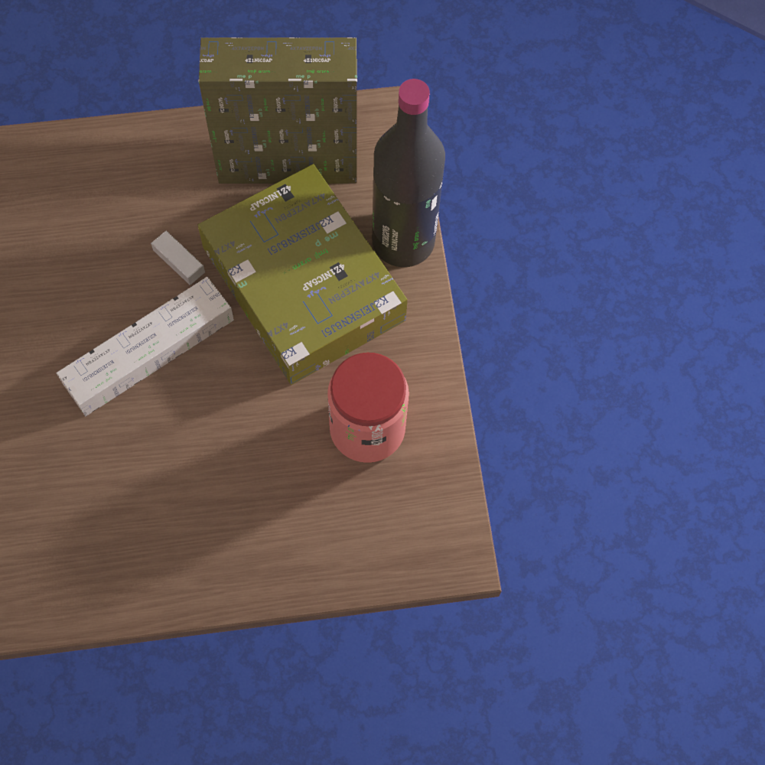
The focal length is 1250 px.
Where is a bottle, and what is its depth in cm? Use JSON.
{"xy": [407, 182], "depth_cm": 130.9}
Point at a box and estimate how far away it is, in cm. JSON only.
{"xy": [145, 346], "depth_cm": 140.1}
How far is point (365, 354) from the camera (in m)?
1.303
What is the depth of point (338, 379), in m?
1.292
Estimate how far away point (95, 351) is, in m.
1.398
